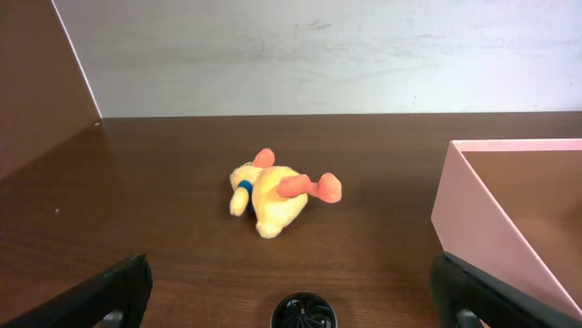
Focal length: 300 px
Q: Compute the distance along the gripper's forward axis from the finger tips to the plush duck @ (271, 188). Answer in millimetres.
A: 204 millimetres
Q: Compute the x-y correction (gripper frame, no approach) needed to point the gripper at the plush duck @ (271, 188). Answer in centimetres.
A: 2.2 centimetres to the left; 9.1 centimetres down
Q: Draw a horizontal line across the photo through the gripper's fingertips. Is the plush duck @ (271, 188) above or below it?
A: above
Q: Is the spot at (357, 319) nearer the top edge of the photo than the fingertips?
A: no
